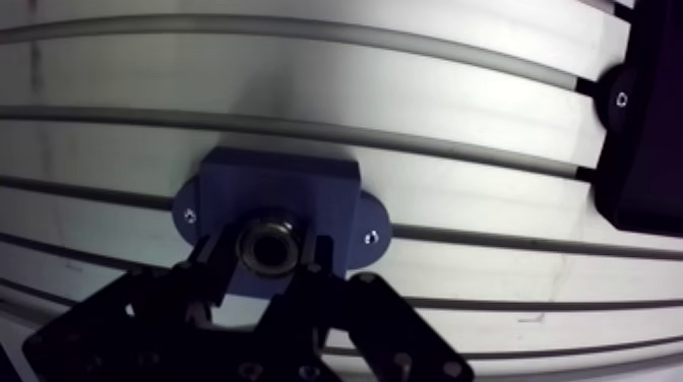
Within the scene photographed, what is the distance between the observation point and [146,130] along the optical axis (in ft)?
0.62

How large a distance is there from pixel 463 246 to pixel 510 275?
43 mm

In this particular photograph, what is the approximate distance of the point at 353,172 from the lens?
0.18 metres

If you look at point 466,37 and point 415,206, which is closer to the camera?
point 466,37

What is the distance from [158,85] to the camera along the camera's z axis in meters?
0.18

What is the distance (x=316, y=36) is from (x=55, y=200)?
19.5cm

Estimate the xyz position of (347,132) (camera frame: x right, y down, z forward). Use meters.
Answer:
(0.005, -0.035, 0.196)

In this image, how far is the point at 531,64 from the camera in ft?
0.59

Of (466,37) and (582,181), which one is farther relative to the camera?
(582,181)

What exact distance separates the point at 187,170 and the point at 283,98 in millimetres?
66

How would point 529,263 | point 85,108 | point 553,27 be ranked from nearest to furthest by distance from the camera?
point 553,27 < point 85,108 < point 529,263

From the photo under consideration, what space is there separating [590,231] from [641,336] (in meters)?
0.17

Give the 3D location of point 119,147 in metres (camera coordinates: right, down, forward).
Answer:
(-0.122, -0.030, 0.193)

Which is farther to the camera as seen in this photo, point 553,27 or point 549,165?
point 549,165

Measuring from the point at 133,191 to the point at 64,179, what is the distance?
5.4 cm

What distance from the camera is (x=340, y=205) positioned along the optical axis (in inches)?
7.13

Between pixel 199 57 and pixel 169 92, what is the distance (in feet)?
0.08

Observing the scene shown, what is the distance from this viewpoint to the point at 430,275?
0.23 metres

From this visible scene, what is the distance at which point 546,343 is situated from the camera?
10.17 inches

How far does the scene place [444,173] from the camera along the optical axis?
199 mm

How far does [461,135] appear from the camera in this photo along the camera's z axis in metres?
0.19

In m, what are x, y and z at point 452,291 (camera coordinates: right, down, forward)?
(0.072, 0.056, 0.232)

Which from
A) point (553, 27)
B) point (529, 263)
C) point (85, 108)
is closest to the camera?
point (553, 27)
